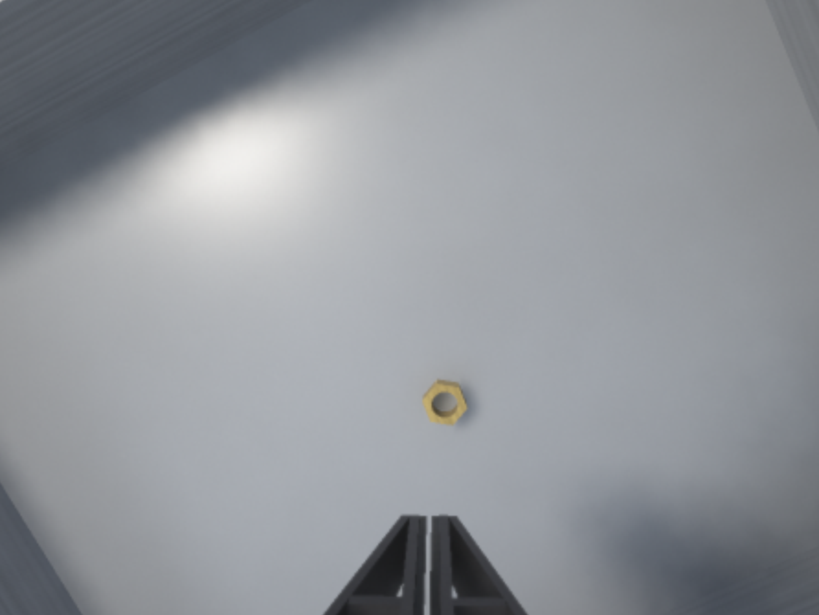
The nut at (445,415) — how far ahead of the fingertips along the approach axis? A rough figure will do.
Approximately 3in.
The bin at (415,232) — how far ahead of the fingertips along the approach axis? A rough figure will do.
Approximately 4in.
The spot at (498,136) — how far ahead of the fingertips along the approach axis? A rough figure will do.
Approximately 4in.
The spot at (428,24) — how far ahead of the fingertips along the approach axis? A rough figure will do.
Approximately 4in.
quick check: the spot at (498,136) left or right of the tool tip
It's right for the spot at (498,136).
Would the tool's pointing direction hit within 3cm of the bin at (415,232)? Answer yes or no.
no
